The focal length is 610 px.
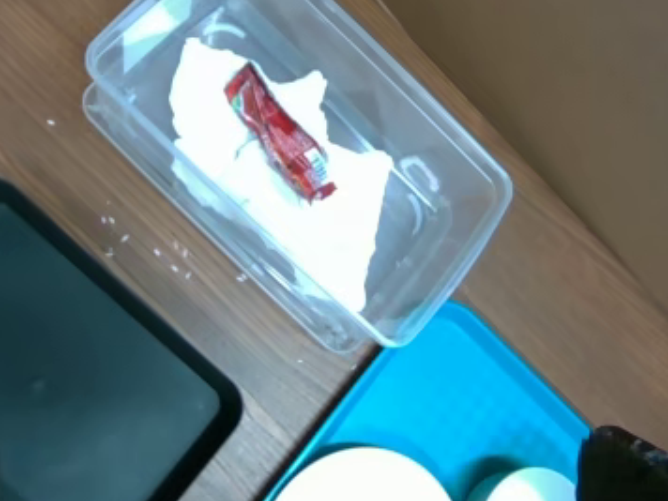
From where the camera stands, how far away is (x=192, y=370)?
1.621 ft

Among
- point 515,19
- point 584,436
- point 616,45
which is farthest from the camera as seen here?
point 584,436

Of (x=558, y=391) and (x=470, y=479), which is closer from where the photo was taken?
(x=470, y=479)

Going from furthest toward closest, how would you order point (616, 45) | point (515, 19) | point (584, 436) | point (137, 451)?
point (584, 436) → point (515, 19) → point (616, 45) → point (137, 451)

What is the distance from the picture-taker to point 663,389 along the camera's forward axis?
681 mm

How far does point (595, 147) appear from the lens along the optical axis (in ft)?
1.946

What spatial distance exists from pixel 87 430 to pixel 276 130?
0.287 meters

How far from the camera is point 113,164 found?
50.2cm

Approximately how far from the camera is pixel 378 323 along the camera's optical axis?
55.1 cm

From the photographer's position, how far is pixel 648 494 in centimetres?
8.2

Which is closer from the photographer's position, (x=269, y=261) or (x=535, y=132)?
(x=269, y=261)

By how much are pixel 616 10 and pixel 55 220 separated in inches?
18.62

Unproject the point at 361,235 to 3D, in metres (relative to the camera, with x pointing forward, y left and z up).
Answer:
(0.559, -0.023, 0.014)

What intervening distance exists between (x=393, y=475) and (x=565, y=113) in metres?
0.369

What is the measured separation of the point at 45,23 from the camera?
50.1 cm

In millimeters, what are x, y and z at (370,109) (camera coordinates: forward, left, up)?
(564, -33, 130)

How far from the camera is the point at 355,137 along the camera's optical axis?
0.580 meters

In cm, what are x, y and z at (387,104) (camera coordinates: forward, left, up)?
(54.3, -4.6, 13.0)

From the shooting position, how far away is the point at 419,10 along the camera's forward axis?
2.017 feet

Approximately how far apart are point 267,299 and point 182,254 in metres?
0.083

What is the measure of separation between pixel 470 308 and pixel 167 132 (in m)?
0.331

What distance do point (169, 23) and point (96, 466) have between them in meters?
0.358

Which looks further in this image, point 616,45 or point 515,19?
point 515,19
